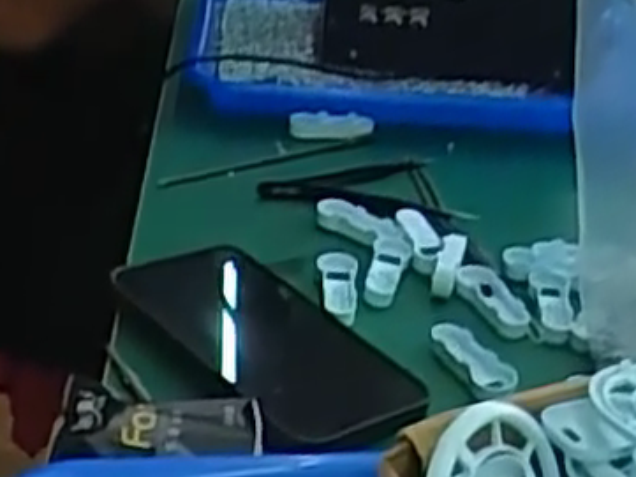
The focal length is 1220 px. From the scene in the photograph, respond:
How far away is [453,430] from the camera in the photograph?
1.124 feet

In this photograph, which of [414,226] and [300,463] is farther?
[414,226]

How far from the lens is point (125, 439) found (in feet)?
1.404

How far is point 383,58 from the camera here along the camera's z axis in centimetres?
75.7

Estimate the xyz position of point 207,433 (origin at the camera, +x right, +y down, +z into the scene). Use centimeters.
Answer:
(-4.0, 7.0, 44.0)

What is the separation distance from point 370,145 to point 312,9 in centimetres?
18.2

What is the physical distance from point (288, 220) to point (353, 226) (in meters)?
0.039

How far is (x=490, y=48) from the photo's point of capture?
73.9 cm

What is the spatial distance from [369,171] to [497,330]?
0.503 feet

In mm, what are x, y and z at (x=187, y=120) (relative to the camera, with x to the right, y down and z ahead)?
(-75, -68, 703)

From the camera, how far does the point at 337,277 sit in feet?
1.865

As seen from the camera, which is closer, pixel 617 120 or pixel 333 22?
pixel 617 120

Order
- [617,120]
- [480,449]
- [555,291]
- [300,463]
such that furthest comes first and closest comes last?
1. [555,291]
2. [617,120]
3. [300,463]
4. [480,449]

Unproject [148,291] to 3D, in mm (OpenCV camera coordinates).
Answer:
(-76, 24, 552)

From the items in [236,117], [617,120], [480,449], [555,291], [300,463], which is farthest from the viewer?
[236,117]

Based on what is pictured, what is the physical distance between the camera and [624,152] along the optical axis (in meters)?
0.509

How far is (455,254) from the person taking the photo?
0.585 meters

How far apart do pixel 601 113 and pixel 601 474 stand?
0.611 ft

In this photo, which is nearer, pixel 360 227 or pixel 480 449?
pixel 480 449

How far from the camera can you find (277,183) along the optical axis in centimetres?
63.9

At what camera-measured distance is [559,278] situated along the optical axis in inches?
22.47

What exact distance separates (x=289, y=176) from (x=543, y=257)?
0.152 m

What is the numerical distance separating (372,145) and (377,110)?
2.2 cm
